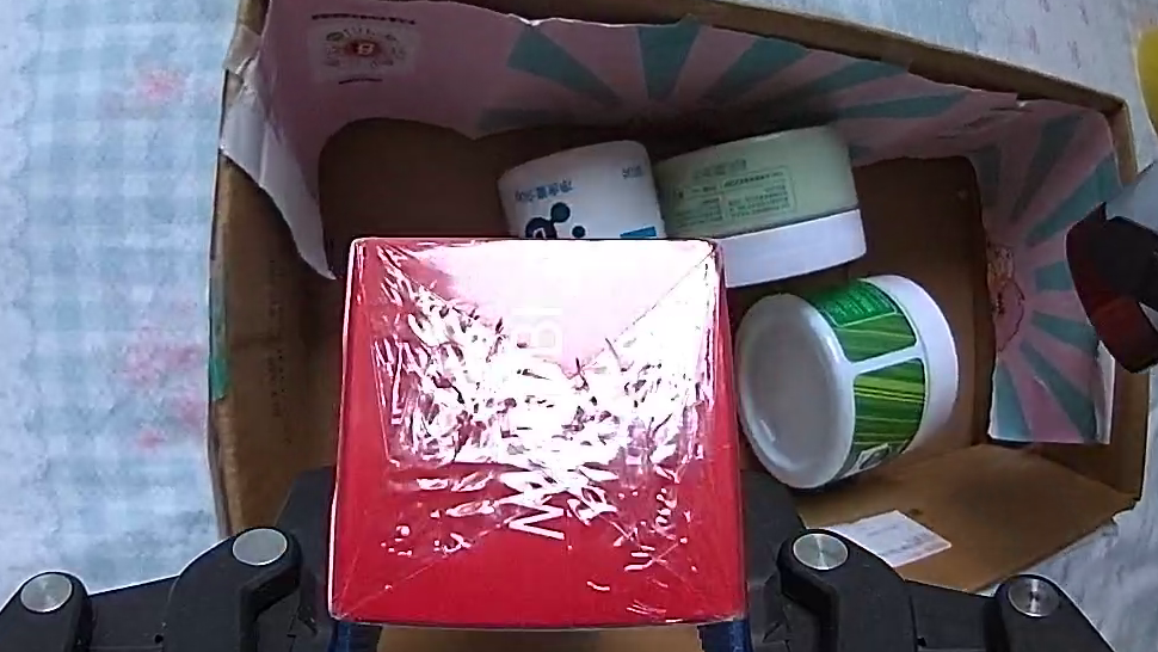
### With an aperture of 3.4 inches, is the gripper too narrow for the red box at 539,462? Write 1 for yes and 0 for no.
0

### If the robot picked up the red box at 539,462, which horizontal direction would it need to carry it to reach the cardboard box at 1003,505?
right

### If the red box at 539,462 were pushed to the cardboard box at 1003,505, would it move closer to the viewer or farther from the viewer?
farther

